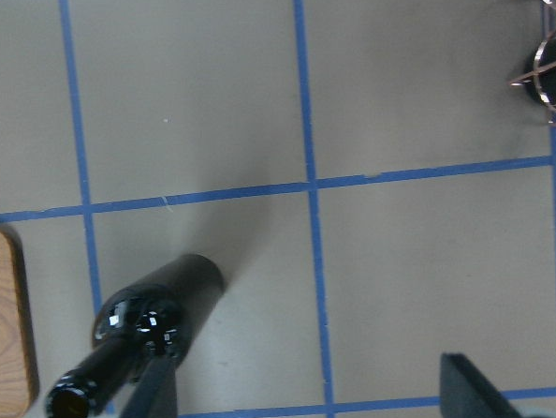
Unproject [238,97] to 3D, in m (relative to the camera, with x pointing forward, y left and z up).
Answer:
(0.449, 0.041, 0.116)

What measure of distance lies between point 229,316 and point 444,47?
0.353 metres

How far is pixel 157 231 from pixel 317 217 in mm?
171

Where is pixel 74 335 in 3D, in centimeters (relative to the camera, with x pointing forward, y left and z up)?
(47.7, 22.4, -13.9)

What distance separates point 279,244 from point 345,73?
18.7cm

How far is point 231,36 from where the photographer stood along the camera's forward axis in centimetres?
44.4

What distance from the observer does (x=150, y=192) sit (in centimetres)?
46.1

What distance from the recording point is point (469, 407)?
125 mm

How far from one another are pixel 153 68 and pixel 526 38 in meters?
0.378

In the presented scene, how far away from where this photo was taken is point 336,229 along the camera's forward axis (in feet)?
1.488

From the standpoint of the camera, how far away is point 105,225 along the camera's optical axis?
46.6 cm

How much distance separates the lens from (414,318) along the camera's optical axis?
456 mm

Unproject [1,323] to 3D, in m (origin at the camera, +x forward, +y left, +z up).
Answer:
(0.477, 0.306, -0.127)

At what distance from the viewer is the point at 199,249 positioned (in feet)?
1.518

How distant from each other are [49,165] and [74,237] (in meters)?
0.082

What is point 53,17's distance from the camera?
0.452 metres

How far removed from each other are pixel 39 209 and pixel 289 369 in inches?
12.60

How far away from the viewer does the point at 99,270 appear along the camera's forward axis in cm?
47.0
